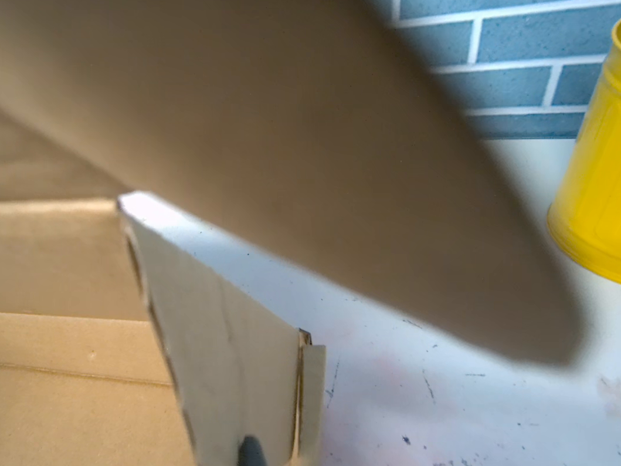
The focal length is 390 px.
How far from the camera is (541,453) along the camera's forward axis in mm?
212

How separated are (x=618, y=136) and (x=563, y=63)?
0.168 meters

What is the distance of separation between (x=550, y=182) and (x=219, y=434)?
33.7cm

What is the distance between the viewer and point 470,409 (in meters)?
0.227

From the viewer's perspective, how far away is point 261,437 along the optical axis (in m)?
0.108

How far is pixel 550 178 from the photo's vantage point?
0.347m

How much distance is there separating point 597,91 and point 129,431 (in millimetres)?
324

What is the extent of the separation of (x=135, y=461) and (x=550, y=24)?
423mm

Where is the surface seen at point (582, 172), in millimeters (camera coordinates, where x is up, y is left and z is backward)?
(34, -155, -271)

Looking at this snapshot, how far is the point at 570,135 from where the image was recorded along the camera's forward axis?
1.363 ft

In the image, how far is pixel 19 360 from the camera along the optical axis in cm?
25.1

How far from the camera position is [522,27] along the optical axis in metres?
0.362

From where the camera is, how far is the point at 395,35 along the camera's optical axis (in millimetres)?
382

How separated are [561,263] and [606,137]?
0.079 meters

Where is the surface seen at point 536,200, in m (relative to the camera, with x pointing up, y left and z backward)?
(0.023, -0.160, -0.331)

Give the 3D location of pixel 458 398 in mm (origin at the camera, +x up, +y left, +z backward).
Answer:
(-82, -75, -231)

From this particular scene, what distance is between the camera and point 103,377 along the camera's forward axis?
24.9cm

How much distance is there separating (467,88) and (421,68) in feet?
0.148
